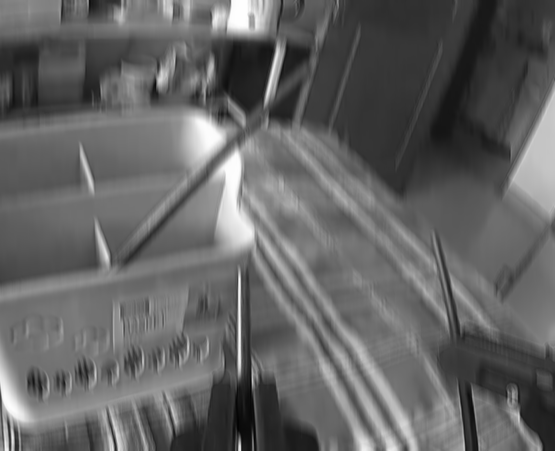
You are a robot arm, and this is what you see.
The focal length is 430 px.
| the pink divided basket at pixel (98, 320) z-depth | 182 millimetres |
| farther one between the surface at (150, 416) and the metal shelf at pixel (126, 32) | the metal shelf at pixel (126, 32) |
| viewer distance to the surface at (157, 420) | 224 millimetres |
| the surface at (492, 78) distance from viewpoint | 3193 millimetres |
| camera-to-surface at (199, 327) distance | 225 millimetres |
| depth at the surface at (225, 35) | 1076 millimetres |
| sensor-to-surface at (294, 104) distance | 1402 millimetres |
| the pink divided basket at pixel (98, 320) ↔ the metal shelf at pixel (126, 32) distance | 974 millimetres |
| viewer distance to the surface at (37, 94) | 1210 millimetres |
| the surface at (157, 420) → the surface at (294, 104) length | 1294 millimetres |
